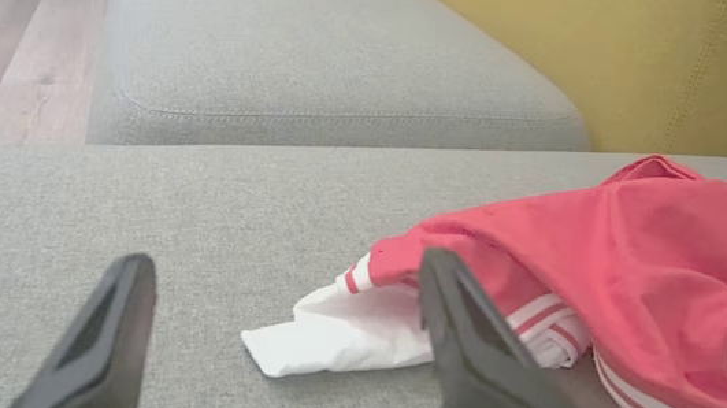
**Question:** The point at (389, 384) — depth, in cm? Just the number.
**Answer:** 29.7

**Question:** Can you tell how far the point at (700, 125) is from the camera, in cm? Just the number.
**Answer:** 77.1

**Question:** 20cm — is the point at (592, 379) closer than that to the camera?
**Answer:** no

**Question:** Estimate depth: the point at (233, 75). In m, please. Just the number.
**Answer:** 0.692

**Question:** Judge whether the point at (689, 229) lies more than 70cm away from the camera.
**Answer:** no

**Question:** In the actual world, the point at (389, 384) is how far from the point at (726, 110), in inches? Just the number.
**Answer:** 24.5

